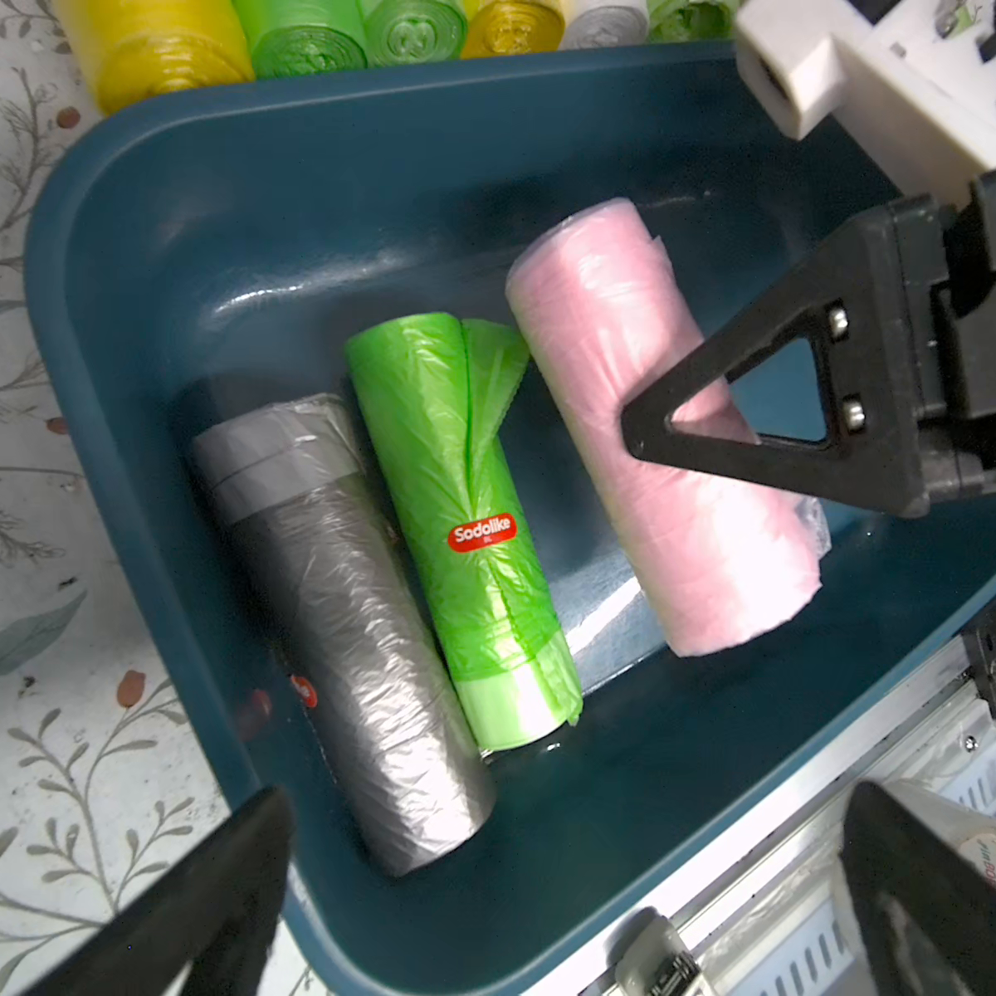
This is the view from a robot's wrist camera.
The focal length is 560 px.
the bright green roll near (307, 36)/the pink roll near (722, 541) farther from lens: bright green roll
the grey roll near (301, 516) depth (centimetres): 17.1
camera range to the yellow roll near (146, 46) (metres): 0.163
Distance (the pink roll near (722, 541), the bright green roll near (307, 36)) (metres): 0.210
